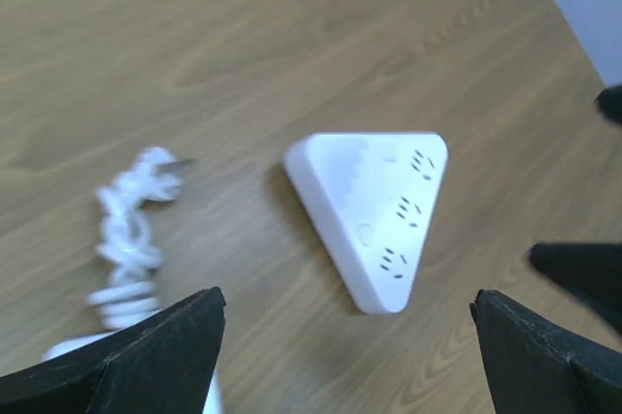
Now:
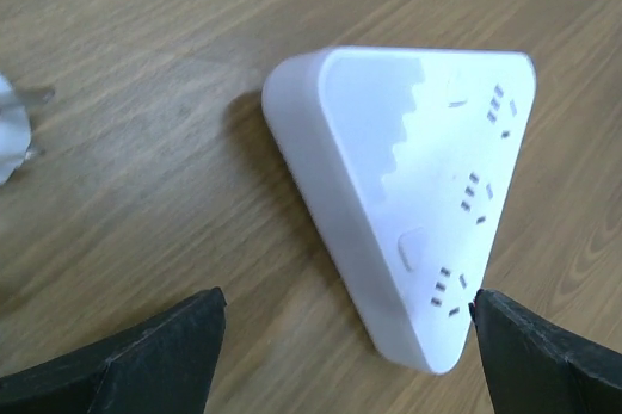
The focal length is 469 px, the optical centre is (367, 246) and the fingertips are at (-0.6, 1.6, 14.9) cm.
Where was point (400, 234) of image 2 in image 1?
[357, 225]
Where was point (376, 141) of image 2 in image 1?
[341, 177]
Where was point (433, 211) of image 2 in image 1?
[378, 215]
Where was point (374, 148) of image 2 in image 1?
[340, 181]
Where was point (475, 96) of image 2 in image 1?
[402, 156]
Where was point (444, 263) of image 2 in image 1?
[388, 245]
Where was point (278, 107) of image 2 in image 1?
[292, 164]
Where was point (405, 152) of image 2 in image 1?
[359, 183]
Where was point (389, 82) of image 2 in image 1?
[347, 149]
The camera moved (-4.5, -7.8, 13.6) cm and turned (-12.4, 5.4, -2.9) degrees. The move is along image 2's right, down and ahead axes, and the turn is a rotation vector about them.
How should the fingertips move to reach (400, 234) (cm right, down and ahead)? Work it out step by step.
Match in image 1: (357, 225)
Lens distortion: small
Corrected for the turn = (357, 225) rotated by (12.4, -5.4, 2.9) degrees = (315, 118)
Disparity in y = 118 − 234 = -116 px
Pixels from centre = 118 − 246 = -128 px
Depth = (focal length × move down − pixels from centre × move ahead) ÷ disparity = (469 × (-7.8) − (-128) × 13.6) ÷ (-116) = (-3658.2 − (-1740.8)) ÷ (-116) = -1917.4 ÷ (-116) = 16.5 cm
Right of the camera = (x − centre x) × depth ÷ focal length = (400 − 367) × 16.5 ÷ 469 = 1.2 cm
Down from the camera = (y − centre y) × depth ÷ focal length = (234 − 246) × 16.5 ÷ 469 = -0.4 cm
From the fingertips = (right, down, depth) − fingertips = (1.2, -0.4, 16.5) − (-0.6, 1.6, 14.9) = (1.8, -2.0, 1.6) cm
If I closed now, would that point be between the fingertips? no
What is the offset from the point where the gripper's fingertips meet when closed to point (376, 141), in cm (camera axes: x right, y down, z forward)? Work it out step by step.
Match in image 1: (341, 177)
Lens distortion: small
Corrected for the turn = (341, 177) rotated by (12.4, -5.4, 2.9) degrees = (300, 64)
Disparity in y = 64 − 141 = -77 px
Pixels from centre = 64 − 246 = -182 px
Depth = (focal length × move down − pixels from centre × move ahead) ÷ disparity = (469 × (-7.8) − (-182) × 13.6) ÷ (-77) = (-3658.2 − (-2475.2)) ÷ (-77) = -1183 ÷ (-77) = 15.4 cm
Right of the camera = (x − centre x) × depth ÷ focal length = (376 − 367) × 15.4 ÷ 469 = 0.3 cm
Down from the camera = (y − centre y) × depth ÷ focal length = (141 − 246) × 15.4 ÷ 469 = -3.4 cm
From the fingertips = (right, down, depth) − fingertips = (0.3, -3.4, 15.4) − (-0.6, 1.6, 14.9) = (0.9, -5.0, 0.5) cm
If I closed now, would that point be between the fingertips? no
